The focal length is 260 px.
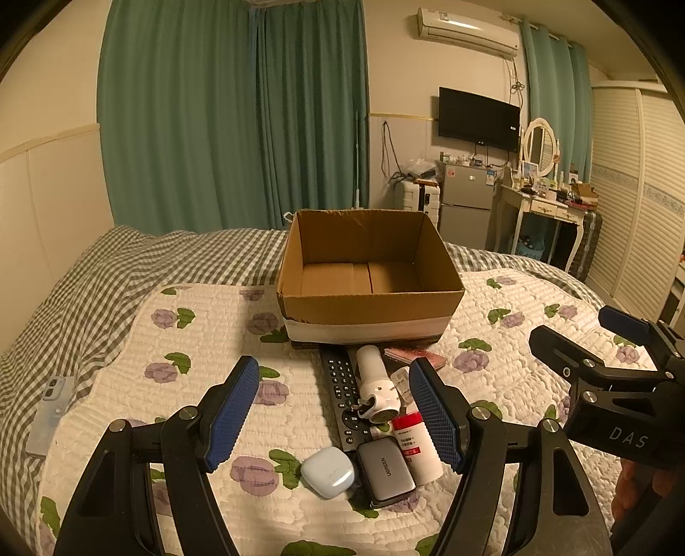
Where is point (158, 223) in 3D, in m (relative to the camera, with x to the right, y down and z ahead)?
(-0.848, -0.342, 1.050)

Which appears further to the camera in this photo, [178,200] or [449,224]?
[449,224]

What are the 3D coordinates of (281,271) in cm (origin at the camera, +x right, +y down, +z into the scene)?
(-5.9, -2.5, 29.9)

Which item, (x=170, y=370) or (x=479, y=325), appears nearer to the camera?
(x=170, y=370)

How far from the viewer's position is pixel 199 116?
1.11 metres

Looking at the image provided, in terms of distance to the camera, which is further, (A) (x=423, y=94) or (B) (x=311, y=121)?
(B) (x=311, y=121)

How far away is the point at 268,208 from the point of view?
7.319 feet

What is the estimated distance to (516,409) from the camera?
8.97 inches

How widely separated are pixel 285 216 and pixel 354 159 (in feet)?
2.88

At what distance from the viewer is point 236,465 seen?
204mm

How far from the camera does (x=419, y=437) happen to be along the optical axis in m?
0.21

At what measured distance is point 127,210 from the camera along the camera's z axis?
0.82m

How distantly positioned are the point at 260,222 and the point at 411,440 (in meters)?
2.19

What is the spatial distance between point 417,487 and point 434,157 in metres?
2.17

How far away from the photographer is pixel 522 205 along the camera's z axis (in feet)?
4.73

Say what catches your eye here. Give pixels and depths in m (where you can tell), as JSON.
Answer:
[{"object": "white earbud case", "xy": [328, 470], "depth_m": 0.208}, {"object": "grey power bank", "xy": [385, 468], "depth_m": 0.198}, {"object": "black remote", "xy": [342, 384], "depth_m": 0.295}, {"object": "checked sheet", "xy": [85, 291]}, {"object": "open empty cardboard box", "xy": [368, 274], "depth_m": 0.452}, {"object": "phone", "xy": [49, 414]}]

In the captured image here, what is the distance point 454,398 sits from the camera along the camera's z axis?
0.08 metres

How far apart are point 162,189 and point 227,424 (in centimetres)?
132.9
